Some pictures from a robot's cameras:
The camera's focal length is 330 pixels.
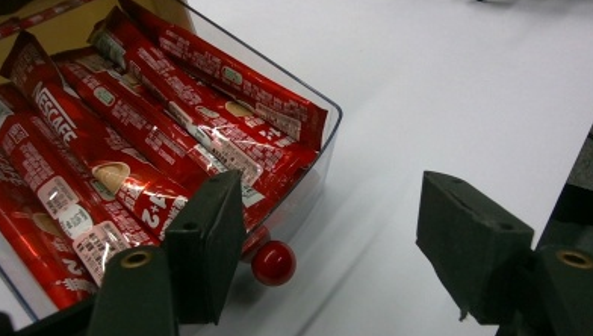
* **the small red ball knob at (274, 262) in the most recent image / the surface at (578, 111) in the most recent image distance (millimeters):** 218
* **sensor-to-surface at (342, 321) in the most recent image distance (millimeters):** 140
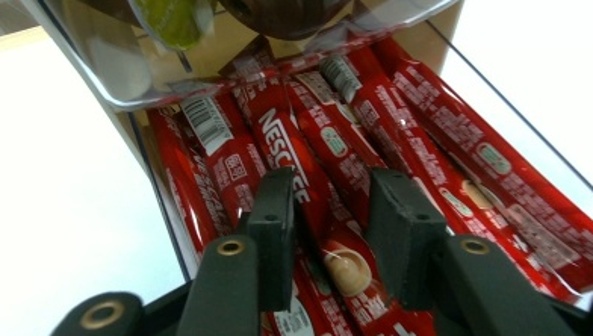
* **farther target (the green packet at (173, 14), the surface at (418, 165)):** surface at (418, 165)
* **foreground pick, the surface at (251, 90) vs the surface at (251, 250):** surface at (251, 250)
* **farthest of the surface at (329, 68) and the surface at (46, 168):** surface at (46, 168)
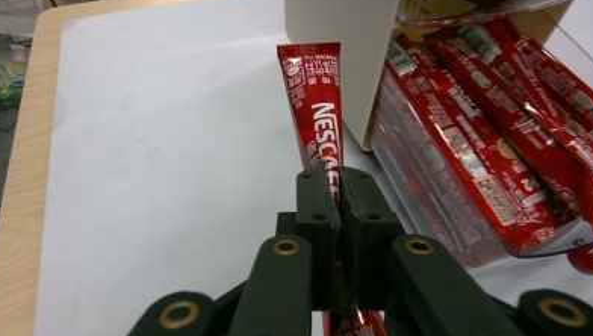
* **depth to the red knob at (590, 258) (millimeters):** 151
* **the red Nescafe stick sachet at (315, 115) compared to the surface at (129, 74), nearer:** red Nescafe stick sachet at (315, 115)
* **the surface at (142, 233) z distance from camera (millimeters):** 200
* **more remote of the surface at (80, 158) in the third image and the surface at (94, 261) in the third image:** surface at (80, 158) in the third image
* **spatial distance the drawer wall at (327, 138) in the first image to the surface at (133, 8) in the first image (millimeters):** 128
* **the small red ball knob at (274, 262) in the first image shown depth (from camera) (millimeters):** 122
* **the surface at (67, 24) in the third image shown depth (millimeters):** 359
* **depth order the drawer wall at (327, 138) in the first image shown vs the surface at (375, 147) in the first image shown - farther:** surface at (375, 147) in the first image shown
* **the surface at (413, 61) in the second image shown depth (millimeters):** 139
